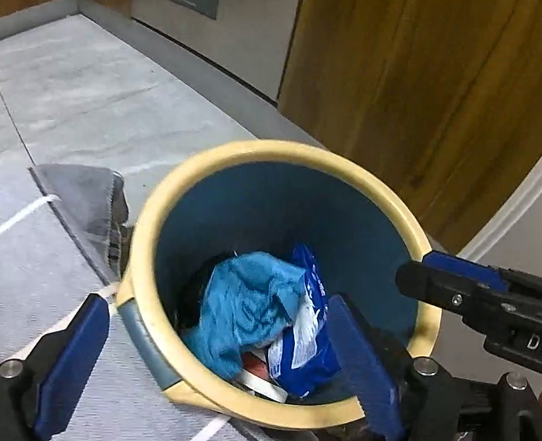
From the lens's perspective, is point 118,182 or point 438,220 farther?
point 438,220

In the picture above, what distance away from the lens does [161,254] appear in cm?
26.8

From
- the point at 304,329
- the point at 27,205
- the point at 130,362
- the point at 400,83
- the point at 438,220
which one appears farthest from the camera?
the point at 438,220

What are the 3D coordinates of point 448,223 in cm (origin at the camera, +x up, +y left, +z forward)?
(-0.7, -29.4, 51.1)

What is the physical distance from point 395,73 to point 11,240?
0.52m

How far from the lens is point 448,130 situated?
1.442 ft

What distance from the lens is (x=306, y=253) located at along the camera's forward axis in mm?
416

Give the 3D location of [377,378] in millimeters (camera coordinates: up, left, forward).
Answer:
(-40, -29, 80)

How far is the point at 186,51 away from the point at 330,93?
0.42m

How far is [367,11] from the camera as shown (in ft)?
1.39

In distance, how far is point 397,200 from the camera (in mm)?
325

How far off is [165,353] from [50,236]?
0.504ft

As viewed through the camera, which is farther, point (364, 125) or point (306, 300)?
point (364, 125)

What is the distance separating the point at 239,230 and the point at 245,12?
0.45m

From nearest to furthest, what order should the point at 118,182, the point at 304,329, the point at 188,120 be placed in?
the point at 304,329 → the point at 118,182 → the point at 188,120

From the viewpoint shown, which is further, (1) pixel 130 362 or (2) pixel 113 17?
(2) pixel 113 17

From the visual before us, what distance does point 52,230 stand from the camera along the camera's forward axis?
0.25 metres

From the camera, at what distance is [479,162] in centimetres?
42.6

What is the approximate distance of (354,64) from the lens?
0.49 m

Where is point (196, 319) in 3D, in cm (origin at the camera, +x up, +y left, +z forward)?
(-11.2, 8.2, 37.0)

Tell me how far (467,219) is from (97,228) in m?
0.53

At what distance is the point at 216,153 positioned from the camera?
310 mm

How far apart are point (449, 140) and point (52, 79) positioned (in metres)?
0.97
